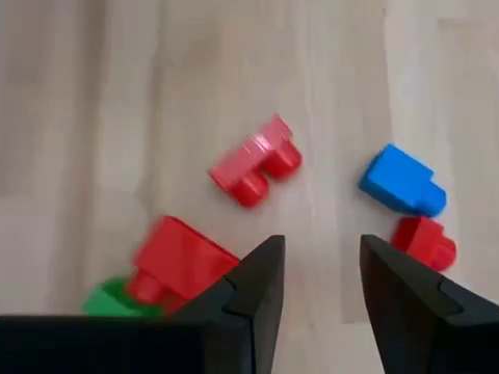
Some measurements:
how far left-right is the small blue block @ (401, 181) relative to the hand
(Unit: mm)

66 millimeters to the right

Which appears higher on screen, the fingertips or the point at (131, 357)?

the fingertips

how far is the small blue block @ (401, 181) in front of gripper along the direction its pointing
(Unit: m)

0.124 meters

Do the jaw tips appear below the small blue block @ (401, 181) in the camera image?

yes

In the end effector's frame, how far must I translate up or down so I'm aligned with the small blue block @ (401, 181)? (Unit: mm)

21 millimeters down

